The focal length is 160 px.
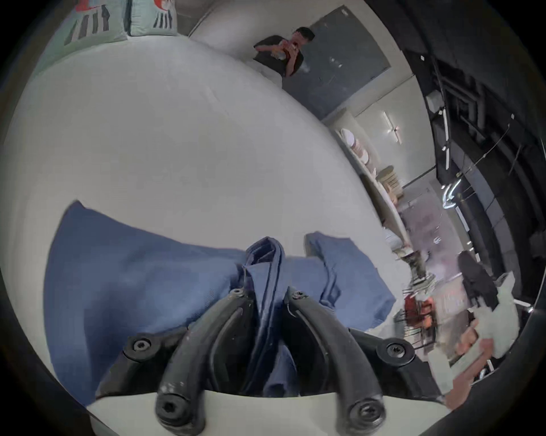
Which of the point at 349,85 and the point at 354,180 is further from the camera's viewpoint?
the point at 349,85

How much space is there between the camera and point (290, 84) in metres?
2.096

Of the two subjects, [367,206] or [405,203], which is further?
[405,203]

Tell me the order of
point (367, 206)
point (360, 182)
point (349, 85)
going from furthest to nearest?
point (349, 85)
point (360, 182)
point (367, 206)

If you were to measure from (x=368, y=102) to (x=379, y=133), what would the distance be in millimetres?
873

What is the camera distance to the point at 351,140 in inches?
98.00

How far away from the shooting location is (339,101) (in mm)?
2334

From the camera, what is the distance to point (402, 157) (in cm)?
335.0

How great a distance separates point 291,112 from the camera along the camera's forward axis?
588 mm

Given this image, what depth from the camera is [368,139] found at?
9.429 feet

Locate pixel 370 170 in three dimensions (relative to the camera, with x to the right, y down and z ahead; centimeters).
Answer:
(211.1, -103.7, 304.2)

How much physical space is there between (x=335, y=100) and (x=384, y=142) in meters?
1.748

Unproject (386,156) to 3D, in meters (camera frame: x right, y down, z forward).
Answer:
(2.972, -1.614, 3.388)

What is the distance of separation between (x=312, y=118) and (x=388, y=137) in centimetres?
335.9

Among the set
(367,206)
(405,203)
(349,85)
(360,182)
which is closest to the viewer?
(367,206)

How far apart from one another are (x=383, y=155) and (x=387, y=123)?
0.963 metres

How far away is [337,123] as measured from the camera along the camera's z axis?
8.310ft

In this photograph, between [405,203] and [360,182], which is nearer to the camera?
[360,182]

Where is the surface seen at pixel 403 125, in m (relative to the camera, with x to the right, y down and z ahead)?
(3.028, -2.173, 2.556)

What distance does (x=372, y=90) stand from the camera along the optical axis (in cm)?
203.3

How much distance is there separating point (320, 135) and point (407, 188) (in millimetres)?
5941

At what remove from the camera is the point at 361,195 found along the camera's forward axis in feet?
2.276

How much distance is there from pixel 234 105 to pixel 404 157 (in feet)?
16.704
